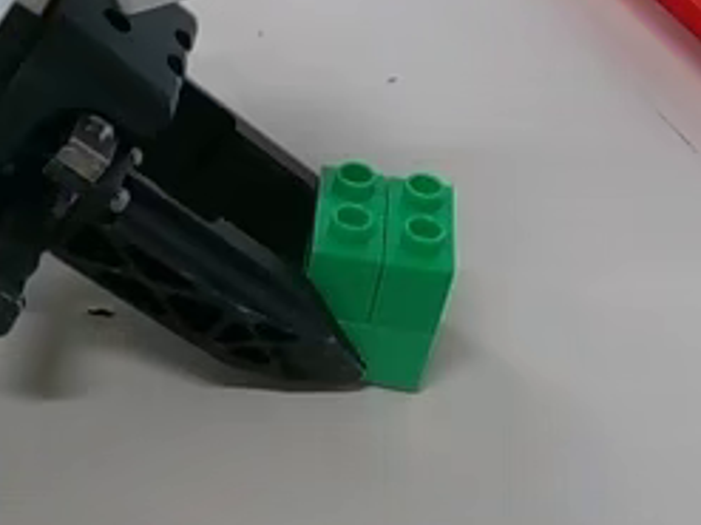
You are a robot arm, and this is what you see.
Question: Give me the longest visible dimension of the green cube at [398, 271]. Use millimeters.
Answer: around 44 millimeters

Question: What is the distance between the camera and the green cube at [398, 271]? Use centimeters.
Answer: around 23 centimeters

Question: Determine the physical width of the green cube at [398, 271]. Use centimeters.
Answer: around 3 centimeters

